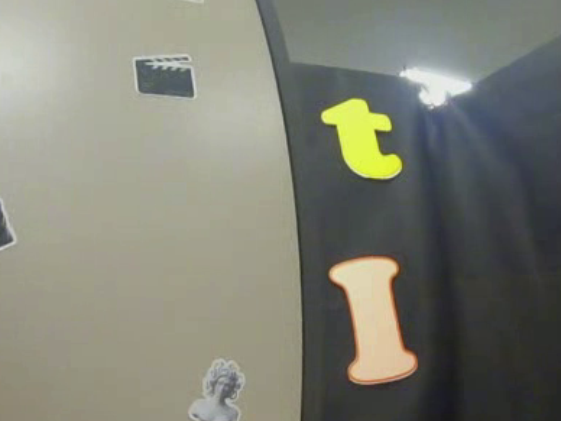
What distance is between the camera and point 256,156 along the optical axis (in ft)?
1.137

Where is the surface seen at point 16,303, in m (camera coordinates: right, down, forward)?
(-0.150, 0.057, 0.227)

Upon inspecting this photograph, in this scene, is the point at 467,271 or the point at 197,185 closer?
the point at 197,185

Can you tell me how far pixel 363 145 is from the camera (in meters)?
1.273

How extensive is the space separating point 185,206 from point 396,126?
117.4 cm

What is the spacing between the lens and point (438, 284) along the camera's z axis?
3.539 feet

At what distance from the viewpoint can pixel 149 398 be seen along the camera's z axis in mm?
250

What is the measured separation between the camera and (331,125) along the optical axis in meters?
1.282

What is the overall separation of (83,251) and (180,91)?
0.158 meters

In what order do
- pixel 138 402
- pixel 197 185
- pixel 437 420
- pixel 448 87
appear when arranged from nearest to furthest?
pixel 138 402 → pixel 197 185 → pixel 437 420 → pixel 448 87

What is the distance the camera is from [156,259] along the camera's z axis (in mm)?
282

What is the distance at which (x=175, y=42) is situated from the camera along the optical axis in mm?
351

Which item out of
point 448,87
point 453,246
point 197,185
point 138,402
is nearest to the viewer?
point 138,402

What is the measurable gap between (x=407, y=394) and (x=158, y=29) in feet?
2.909

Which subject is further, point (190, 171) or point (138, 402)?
point (190, 171)

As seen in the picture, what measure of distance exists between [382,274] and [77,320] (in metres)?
0.872

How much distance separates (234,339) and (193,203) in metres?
0.107

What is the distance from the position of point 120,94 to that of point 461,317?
97.4 cm

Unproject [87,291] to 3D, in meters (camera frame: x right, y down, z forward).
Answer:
(-0.114, 0.053, 0.252)

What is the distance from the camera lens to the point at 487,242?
1.059 meters

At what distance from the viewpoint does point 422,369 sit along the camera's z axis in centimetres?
93.9

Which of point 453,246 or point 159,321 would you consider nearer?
point 159,321

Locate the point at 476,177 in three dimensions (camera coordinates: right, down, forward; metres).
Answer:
(0.536, -0.129, 1.167)
